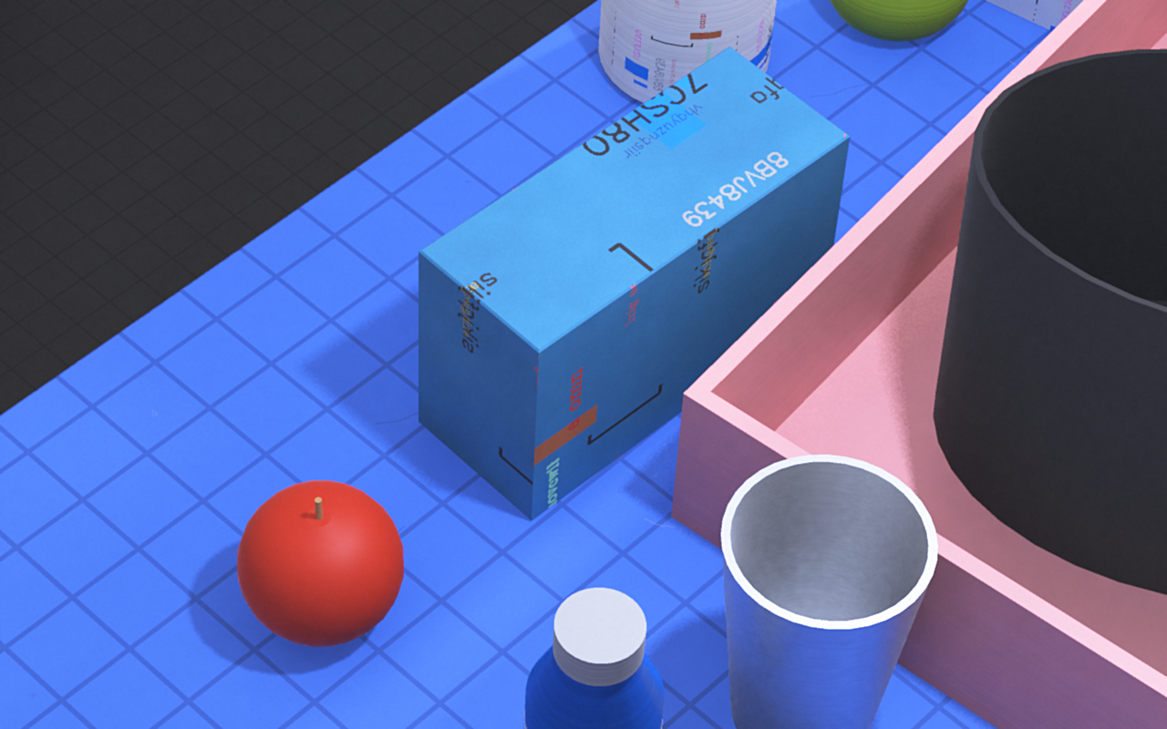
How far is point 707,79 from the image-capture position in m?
1.238

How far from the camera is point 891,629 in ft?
3.559

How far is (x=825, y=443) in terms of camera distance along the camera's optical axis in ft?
4.106

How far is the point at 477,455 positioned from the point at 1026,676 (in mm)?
230

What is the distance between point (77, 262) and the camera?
2476 mm

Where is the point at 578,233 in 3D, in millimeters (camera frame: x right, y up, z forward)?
(-2, 48, 1184)

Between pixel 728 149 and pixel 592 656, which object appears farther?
pixel 728 149

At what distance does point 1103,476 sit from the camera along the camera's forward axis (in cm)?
111.6

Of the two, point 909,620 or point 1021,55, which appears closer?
point 909,620

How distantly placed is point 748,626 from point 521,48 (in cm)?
159.2

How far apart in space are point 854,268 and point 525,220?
0.135m

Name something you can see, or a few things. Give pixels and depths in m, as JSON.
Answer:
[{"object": "box", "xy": [621, 277], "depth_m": 1.171}]

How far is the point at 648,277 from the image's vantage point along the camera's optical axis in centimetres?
117.3

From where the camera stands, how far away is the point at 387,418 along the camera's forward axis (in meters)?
1.254

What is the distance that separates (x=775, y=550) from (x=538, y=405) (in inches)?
4.07

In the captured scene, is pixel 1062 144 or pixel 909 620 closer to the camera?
pixel 909 620

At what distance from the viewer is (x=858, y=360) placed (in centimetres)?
127.9

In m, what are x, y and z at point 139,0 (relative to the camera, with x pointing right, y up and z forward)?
(-0.369, 0.303, 2.664)
